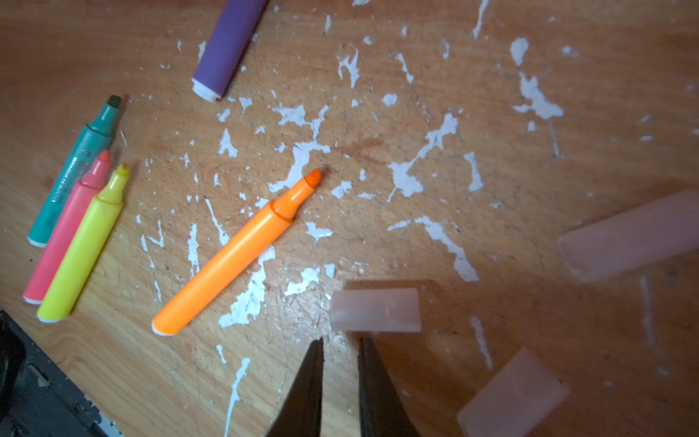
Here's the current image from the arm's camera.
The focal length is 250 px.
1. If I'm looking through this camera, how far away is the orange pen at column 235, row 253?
About 12.0 cm
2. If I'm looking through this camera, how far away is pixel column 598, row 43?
About 8.7 cm
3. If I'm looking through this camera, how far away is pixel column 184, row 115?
About 15.3 cm
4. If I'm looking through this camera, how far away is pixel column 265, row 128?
About 13.3 cm
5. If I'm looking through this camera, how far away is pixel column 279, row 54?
About 13.2 cm
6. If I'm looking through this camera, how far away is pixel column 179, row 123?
About 15.4 cm
